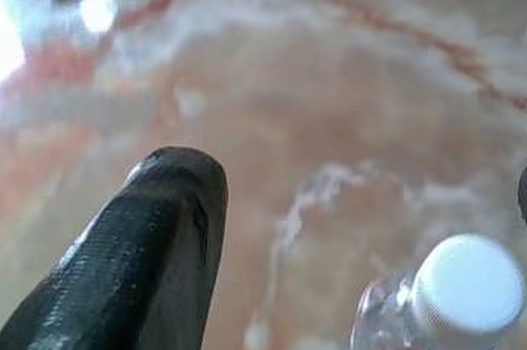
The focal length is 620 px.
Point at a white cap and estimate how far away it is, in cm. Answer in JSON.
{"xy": [468, 288], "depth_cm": 16.6}
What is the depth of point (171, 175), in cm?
9.0
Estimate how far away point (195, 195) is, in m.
0.087
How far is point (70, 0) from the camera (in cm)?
39.7
